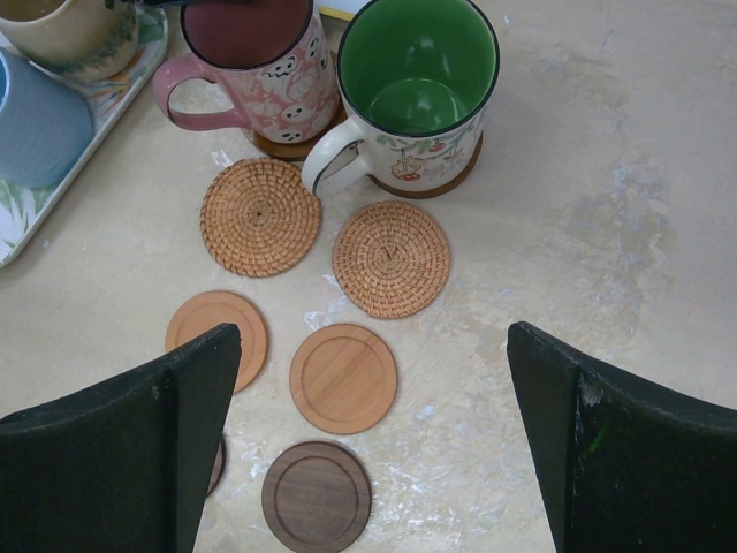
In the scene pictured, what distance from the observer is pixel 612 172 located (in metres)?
0.38

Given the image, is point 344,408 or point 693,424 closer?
point 693,424

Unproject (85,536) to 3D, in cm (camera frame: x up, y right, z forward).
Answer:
(-4.2, -4.8, 7.4)

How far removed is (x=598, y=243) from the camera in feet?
1.23

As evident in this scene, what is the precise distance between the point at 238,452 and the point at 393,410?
13.5 cm

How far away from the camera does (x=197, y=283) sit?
0.40 m

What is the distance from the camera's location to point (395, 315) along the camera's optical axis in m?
0.38

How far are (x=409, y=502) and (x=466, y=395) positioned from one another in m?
0.10

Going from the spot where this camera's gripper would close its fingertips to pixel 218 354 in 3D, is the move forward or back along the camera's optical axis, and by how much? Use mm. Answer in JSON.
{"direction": "back", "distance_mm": 20}

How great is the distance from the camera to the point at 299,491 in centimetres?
36.7

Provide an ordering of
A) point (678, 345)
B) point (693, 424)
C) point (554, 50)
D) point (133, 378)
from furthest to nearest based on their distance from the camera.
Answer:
point (554, 50), point (678, 345), point (133, 378), point (693, 424)

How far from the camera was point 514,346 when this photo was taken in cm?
14.3

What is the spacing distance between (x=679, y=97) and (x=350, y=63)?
292 mm

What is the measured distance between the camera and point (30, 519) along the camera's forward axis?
0.206 feet

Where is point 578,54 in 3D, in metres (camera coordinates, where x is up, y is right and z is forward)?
(0.202, 0.179, 0.396)

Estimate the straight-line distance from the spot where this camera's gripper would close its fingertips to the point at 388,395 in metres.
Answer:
0.23

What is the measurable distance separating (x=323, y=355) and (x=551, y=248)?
0.21 m

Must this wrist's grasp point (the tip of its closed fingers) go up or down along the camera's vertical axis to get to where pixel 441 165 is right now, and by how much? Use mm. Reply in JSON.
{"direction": "up", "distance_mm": 99}

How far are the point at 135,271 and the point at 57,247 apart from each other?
81 millimetres

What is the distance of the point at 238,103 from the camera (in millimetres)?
327

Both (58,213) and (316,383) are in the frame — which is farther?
(58,213)

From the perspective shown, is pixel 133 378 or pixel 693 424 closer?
pixel 693 424

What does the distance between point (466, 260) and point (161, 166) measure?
289 mm

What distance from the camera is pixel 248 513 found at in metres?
0.37

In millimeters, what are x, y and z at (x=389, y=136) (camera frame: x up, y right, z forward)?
(89, 8, 276)

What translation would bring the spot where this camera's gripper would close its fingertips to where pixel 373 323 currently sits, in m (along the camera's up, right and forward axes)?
(-0.018, -0.001, 0.232)

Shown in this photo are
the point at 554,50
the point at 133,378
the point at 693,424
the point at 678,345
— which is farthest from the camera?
the point at 554,50
